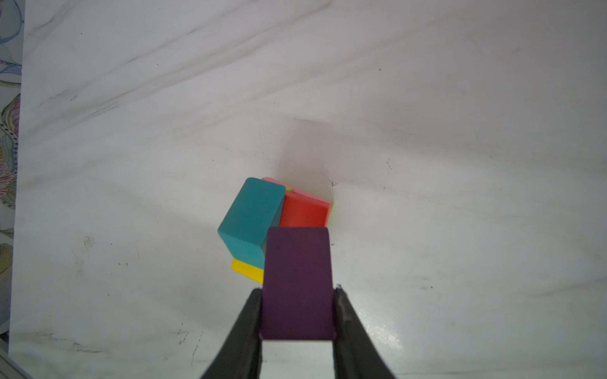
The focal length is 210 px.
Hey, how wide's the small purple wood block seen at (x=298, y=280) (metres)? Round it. about 0.03 metres
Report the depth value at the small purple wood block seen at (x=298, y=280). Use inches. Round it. about 3 inches
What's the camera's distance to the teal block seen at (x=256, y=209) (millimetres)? about 133 millimetres
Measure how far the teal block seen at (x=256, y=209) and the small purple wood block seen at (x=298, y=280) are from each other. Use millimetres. about 56 millimetres
